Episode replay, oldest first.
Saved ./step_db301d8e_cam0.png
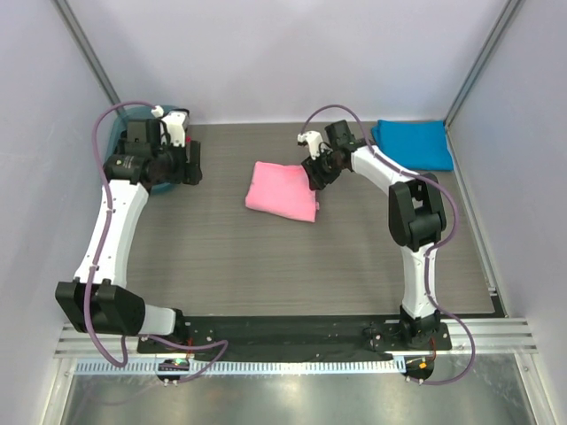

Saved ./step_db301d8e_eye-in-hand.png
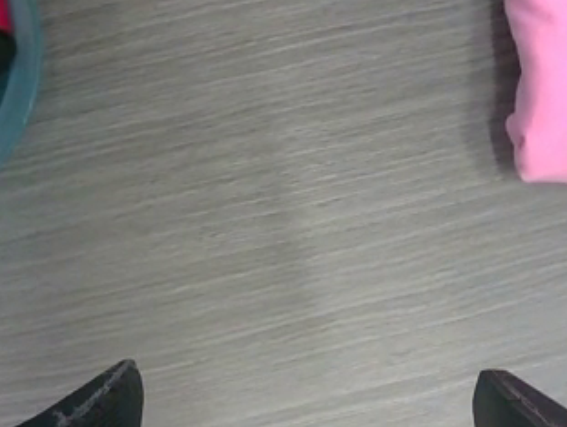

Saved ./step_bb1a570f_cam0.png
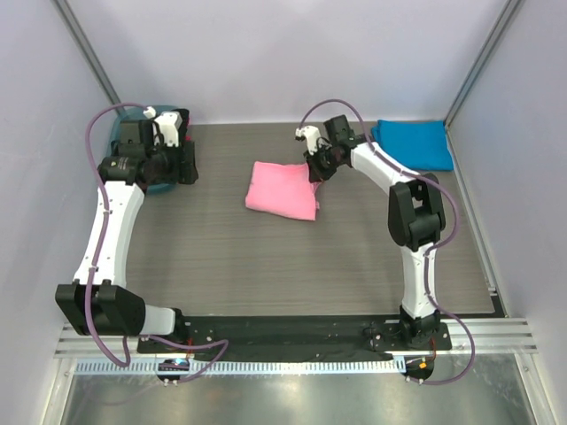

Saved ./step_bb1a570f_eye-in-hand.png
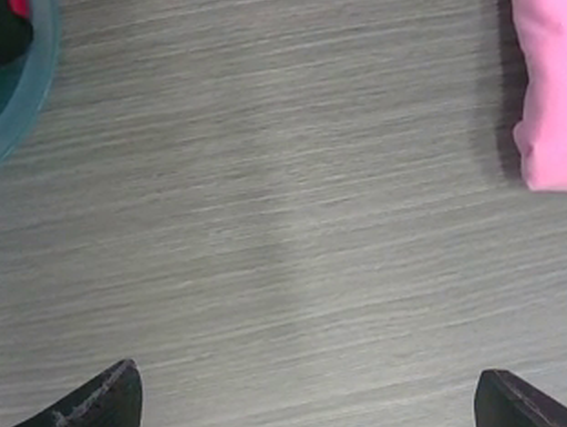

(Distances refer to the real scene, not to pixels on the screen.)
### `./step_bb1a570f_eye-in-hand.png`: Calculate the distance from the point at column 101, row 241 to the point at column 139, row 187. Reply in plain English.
Straight-line distance, the point at column 101, row 241 to the point at column 139, row 187: 35 mm.

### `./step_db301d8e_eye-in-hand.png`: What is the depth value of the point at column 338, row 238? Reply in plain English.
Relative to the camera, the point at column 338, row 238 sits at a depth of 386 mm.

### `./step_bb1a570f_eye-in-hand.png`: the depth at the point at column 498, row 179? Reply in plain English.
The camera is separated from the point at column 498, row 179 by 389 mm.

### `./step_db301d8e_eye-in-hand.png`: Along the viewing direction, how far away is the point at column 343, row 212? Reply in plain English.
The distance between the lens and the point at column 343, row 212 is 386 mm.

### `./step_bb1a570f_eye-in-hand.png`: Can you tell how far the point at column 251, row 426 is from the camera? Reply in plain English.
The z-distance from the camera to the point at column 251, row 426 is 381 mm.

